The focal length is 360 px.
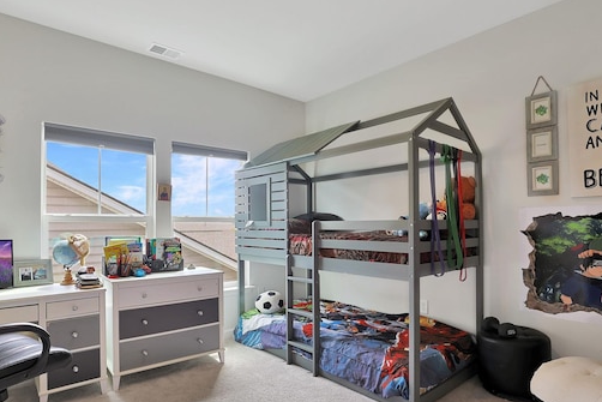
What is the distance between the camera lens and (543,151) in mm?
2484

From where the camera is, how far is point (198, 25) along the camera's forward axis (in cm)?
262

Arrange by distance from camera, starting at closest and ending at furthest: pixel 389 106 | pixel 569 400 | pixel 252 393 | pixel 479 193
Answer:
1. pixel 569 400
2. pixel 252 393
3. pixel 479 193
4. pixel 389 106

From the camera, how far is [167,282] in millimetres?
2519

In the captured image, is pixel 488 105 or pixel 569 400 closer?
pixel 569 400

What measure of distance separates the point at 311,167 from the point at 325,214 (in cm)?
66

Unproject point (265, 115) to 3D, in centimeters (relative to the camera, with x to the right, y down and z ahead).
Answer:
(-39, -91, 390)

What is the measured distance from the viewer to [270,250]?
9.91ft

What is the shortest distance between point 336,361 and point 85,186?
7.91ft

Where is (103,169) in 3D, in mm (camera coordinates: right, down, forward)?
(-1674, -259, 2944)

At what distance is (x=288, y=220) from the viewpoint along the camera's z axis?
9.49ft

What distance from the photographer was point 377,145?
232 cm

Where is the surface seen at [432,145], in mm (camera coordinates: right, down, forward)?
(832, -345, 2341)

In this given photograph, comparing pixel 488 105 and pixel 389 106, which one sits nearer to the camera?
pixel 488 105

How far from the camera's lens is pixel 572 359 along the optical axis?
1.85 meters

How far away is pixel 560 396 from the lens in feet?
5.23

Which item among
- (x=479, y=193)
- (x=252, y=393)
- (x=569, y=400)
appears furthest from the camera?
(x=479, y=193)

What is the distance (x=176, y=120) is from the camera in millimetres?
3237

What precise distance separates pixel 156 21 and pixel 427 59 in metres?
2.19

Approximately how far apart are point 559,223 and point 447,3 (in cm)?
161

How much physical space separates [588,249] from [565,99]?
97cm

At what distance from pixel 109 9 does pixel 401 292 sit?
317 centimetres

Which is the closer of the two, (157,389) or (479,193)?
(157,389)
